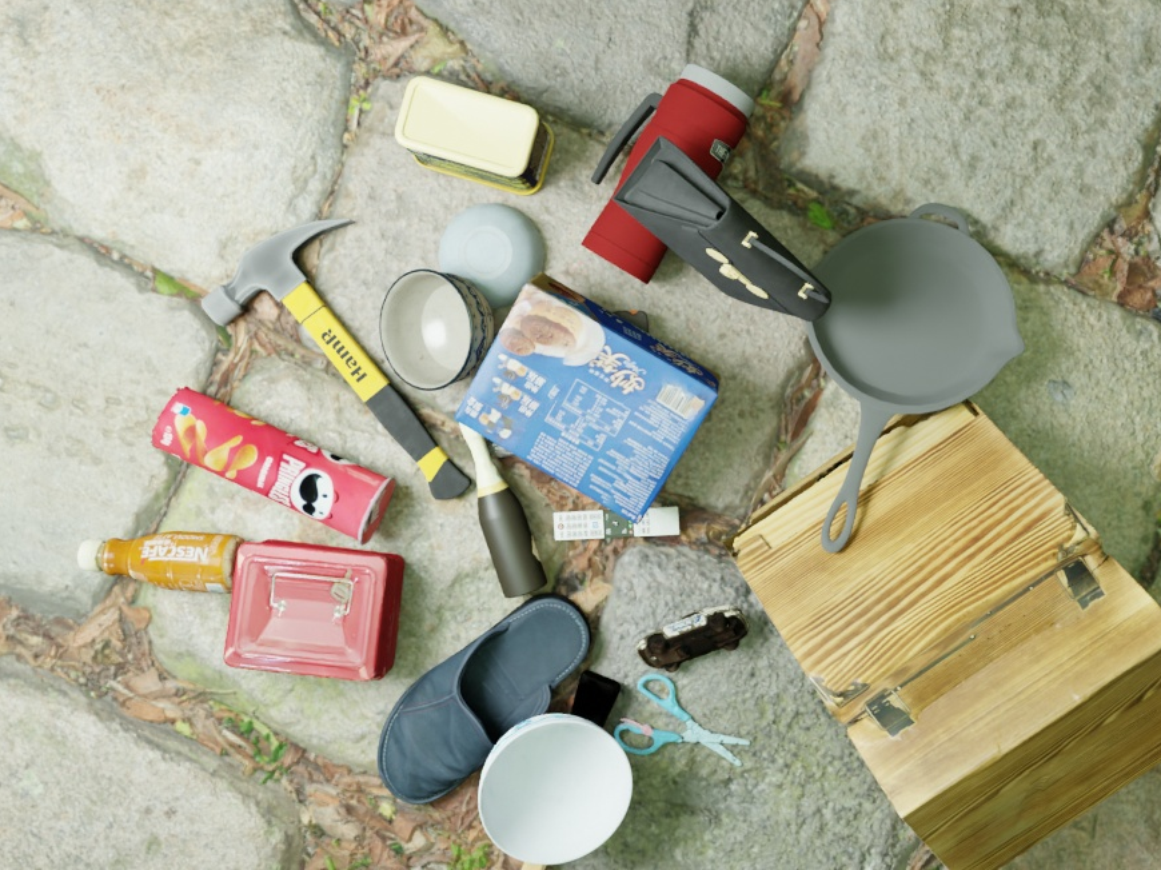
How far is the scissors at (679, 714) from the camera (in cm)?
122.1
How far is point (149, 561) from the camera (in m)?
1.20
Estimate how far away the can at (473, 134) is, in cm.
117.2
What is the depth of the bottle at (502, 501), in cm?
120.7
